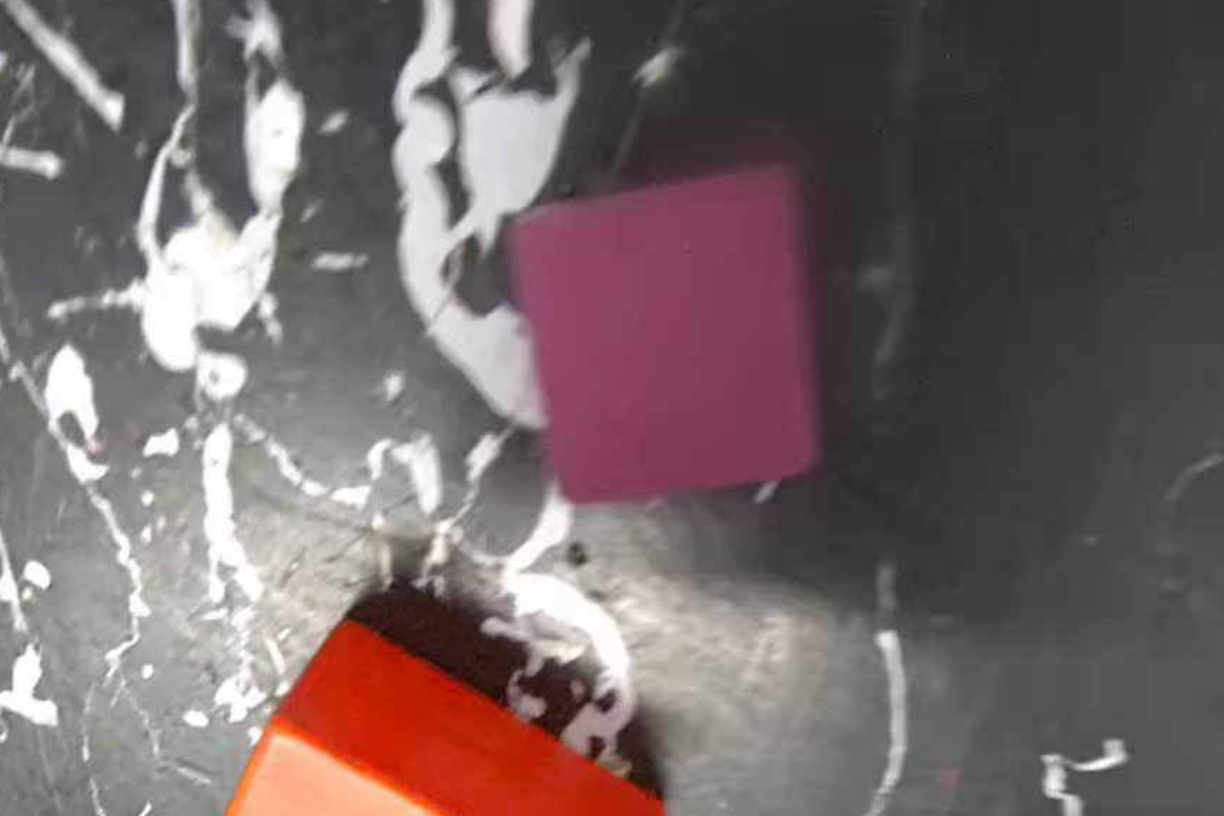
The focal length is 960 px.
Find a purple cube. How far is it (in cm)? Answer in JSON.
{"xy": [661, 280], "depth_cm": 9.9}
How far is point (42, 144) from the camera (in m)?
0.133
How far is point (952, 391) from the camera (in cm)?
12.8
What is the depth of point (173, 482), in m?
0.147
